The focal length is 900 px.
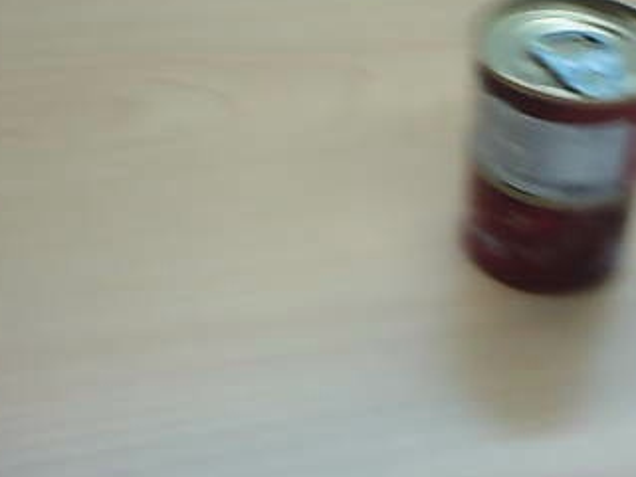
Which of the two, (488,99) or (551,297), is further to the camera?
(551,297)

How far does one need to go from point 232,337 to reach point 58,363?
0.049 metres

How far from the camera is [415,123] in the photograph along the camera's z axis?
345 mm

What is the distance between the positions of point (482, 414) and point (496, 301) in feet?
0.140

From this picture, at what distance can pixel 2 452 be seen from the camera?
24.4 centimetres

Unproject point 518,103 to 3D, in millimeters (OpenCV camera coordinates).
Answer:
(54, -36, 237)

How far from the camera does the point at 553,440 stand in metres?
0.238

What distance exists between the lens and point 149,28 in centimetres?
40.1

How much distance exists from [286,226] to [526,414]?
0.340ft

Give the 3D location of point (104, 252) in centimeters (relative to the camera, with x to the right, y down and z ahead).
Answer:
(-6.8, 0.4, 29.8)

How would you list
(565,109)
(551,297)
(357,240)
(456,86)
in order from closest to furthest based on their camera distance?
1. (565,109)
2. (551,297)
3. (357,240)
4. (456,86)

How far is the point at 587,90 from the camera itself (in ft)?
0.762

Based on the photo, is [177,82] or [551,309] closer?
[551,309]

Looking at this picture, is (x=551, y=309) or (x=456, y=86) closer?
(x=551, y=309)

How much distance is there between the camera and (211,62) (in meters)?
0.379

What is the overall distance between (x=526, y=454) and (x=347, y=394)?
51 millimetres

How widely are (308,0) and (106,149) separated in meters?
0.133

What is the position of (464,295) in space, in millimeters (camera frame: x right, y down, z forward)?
(46, 18, 277)

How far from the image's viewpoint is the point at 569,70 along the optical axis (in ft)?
0.783

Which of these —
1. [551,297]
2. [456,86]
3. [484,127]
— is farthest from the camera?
[456,86]

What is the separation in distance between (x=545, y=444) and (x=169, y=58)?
0.231 meters

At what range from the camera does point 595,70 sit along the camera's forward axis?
23.9 centimetres

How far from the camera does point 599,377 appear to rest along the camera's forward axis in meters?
0.253
